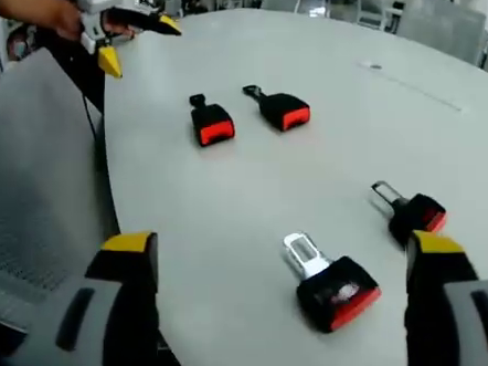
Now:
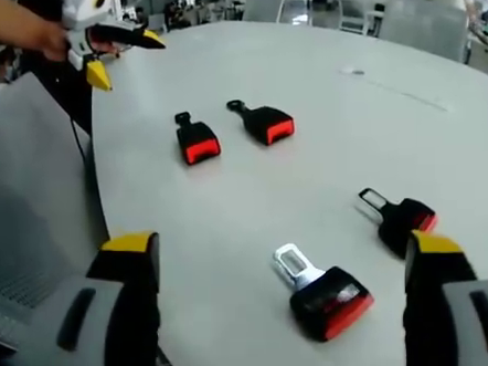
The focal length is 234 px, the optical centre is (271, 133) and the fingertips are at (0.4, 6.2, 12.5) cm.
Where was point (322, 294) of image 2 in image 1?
[330, 284]
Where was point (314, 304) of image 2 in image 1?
[322, 293]
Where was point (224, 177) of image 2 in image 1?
[238, 161]
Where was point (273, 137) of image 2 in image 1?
[288, 124]
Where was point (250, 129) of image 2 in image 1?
[265, 115]
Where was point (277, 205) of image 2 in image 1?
[290, 191]
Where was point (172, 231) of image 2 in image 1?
[182, 215]
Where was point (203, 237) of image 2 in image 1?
[214, 221]
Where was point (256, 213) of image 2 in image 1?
[269, 199]
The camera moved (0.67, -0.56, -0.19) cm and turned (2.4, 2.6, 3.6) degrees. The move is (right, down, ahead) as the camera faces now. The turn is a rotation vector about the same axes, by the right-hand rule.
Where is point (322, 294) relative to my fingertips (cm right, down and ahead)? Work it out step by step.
Same point in image 1: (330, 284)
Lens distortion: too large to triangulate
Depth by eye ≈ 13.1 cm
Right of the camera ≈ 3.6 cm
Down from the camera ≈ 11.1 cm
Offset = (right, down, depth) - fingertips = (3.6, 11.1, 13.1) - (0.4, 6.2, 12.5) = (3.2, 4.9, 0.6) cm
Between the fingers? no
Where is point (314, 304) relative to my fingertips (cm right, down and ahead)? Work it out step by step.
Same point in image 1: (322, 293)
Lens distortion: too large to triangulate
Depth by eye ≈ 12.6 cm
Right of the camera ≈ 2.9 cm
Down from the camera ≈ 11.5 cm
Offset = (right, down, depth) - fingertips = (2.9, 11.5, 12.6) - (0.4, 6.2, 12.5) = (2.5, 5.3, 0.1) cm
Between the fingers? no
